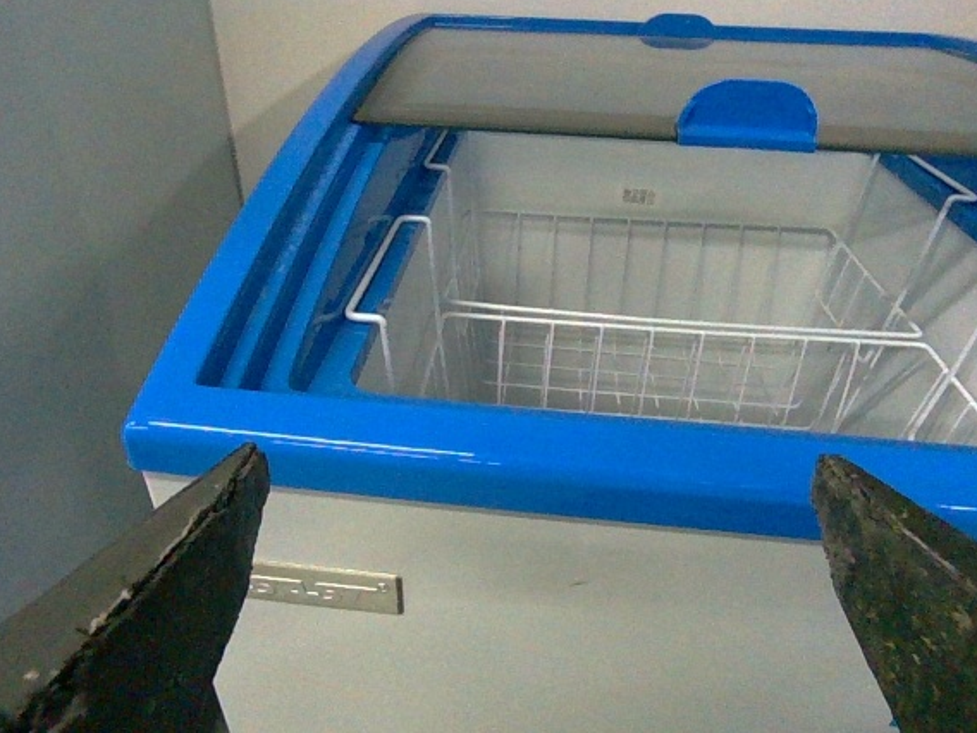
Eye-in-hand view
The separation between the fingertips and the fridge at [496, 465] measures 128 mm.
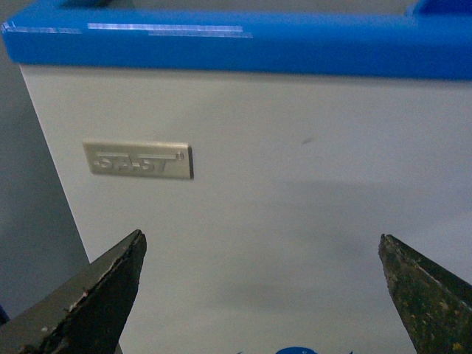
The separation between the fingertips and the metal nameplate at [138, 159] measures 144 mm.
